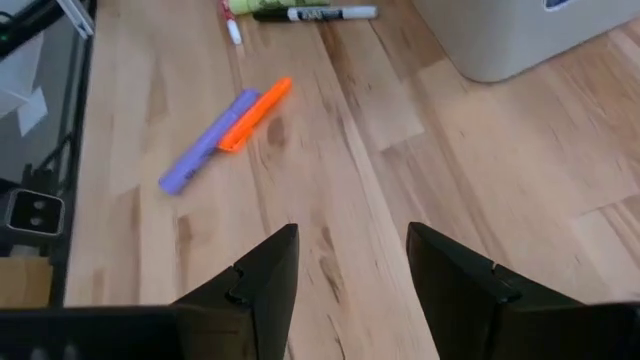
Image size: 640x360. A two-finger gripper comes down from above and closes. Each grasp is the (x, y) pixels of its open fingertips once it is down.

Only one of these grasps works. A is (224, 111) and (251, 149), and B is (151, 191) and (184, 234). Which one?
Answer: A

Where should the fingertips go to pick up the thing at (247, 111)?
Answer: [[216, 114], [256, 147]]

